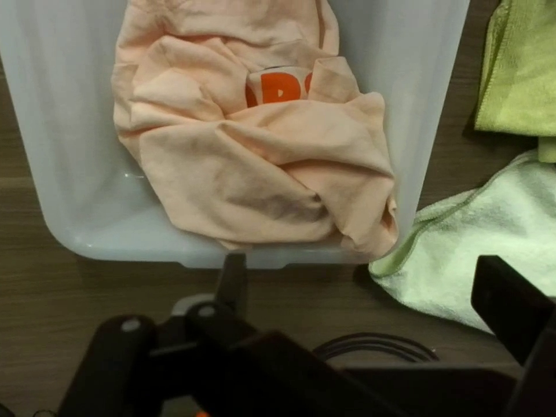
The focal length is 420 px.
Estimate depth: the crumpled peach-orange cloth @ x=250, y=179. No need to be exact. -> 29 centimeters
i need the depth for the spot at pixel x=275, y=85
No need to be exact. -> 31 centimeters
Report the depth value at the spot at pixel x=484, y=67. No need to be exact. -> 36 centimeters
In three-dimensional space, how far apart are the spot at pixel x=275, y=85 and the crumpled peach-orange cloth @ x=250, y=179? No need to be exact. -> 7 centimeters
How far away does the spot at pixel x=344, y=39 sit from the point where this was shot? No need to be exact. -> 34 centimeters
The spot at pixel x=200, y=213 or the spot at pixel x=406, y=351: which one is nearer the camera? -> the spot at pixel x=200, y=213
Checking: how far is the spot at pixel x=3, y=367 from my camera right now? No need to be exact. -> 52 centimeters
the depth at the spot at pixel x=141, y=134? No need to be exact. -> 32 centimeters
